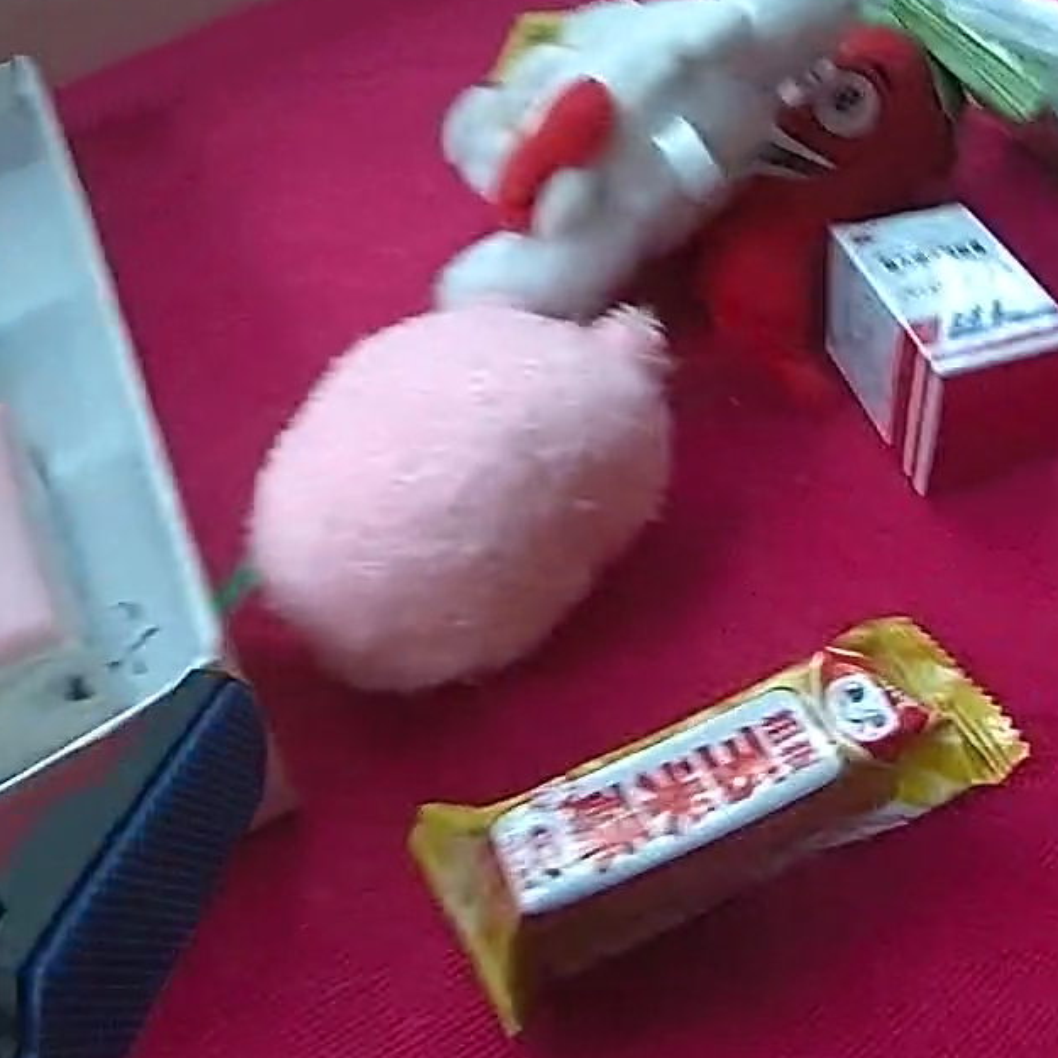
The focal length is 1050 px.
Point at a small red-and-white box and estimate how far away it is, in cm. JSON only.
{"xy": [950, 336], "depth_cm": 18.4}
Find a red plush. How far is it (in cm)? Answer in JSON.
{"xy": [830, 192], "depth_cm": 23.4}
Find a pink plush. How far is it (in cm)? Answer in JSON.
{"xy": [457, 505], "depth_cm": 14.7}
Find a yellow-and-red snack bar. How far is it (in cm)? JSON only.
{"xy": [720, 799], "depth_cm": 12.7}
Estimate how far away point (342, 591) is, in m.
0.143
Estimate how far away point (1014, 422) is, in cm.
19.1
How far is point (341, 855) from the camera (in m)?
0.145
